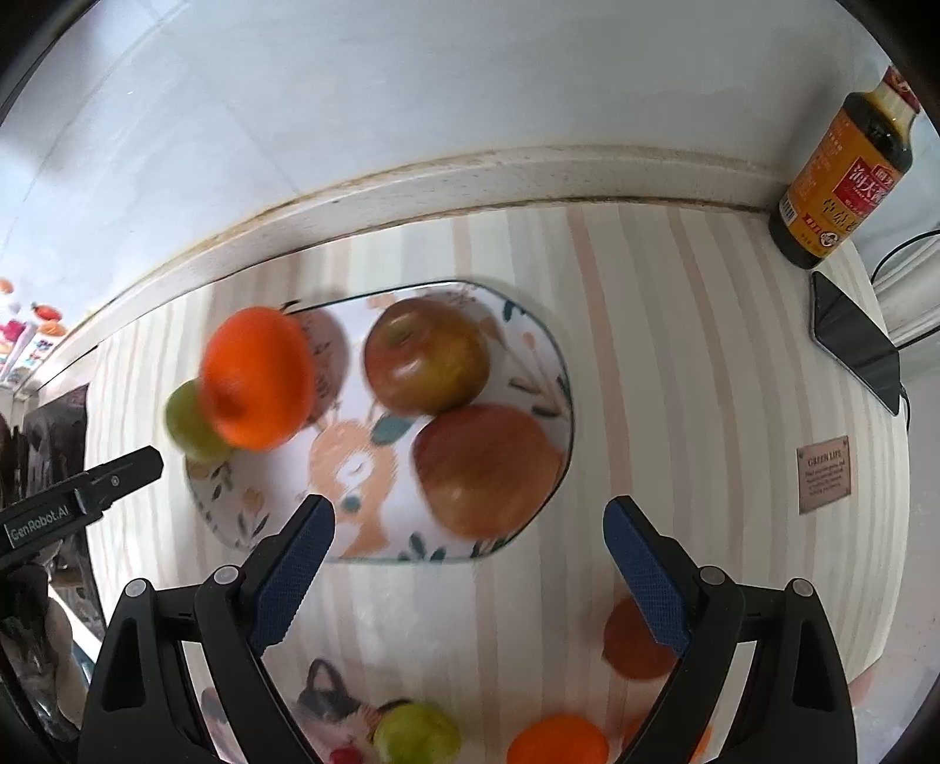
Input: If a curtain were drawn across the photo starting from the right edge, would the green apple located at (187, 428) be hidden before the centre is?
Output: No.
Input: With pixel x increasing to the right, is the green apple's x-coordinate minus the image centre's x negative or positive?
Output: Negative.
